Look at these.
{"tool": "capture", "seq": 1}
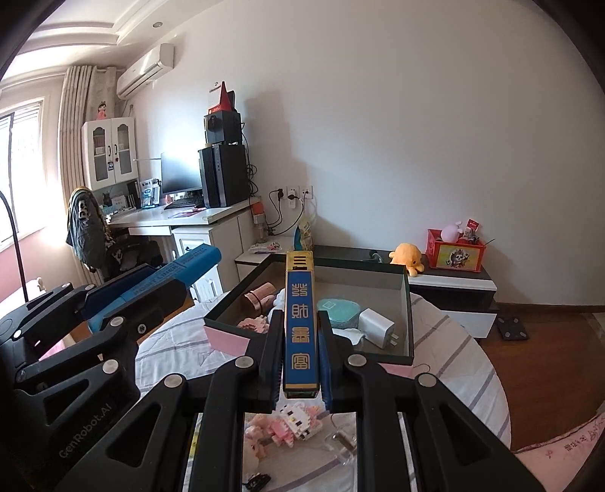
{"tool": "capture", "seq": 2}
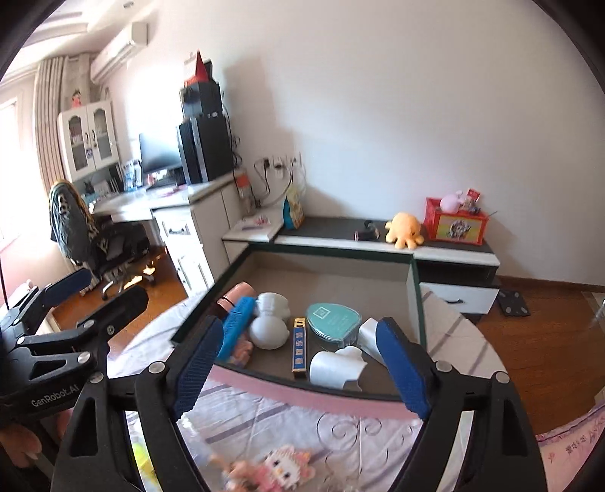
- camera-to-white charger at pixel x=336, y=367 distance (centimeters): 19.7
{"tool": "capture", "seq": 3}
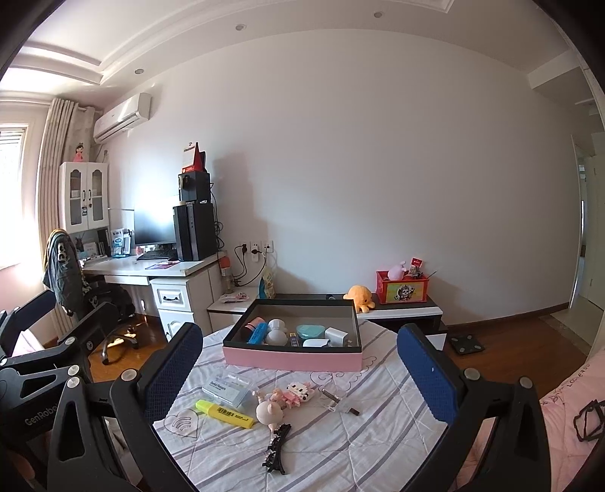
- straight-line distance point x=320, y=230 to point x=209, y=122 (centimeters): 124.7
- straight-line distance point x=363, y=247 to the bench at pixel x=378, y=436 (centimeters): 139.9
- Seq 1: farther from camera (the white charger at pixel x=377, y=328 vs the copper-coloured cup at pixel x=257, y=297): copper-coloured cup
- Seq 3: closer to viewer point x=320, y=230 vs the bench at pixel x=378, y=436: bench at pixel x=378, y=436
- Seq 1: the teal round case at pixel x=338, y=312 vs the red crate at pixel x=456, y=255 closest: teal round case
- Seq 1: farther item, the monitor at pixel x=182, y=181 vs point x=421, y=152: monitor at pixel x=182, y=181
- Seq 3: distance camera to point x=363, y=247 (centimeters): 156.6
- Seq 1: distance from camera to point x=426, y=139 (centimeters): 105.2
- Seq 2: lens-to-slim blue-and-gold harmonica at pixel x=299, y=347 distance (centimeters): 25.6
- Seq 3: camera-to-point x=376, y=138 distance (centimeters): 140.8
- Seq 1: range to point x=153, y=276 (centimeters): 12.4
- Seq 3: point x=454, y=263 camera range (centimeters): 148.6
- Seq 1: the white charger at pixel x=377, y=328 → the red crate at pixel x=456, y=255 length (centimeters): 106.6
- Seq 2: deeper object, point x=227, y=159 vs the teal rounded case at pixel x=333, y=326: point x=227, y=159
